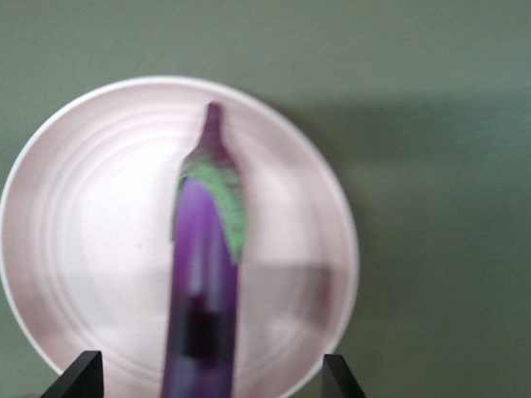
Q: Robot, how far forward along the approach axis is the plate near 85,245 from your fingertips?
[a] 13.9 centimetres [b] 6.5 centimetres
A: b
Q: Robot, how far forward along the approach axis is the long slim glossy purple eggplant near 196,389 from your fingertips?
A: 1.7 centimetres.
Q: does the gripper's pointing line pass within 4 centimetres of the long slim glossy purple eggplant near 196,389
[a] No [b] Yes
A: b
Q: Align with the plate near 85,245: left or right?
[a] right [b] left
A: b
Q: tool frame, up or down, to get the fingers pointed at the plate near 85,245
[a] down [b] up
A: b
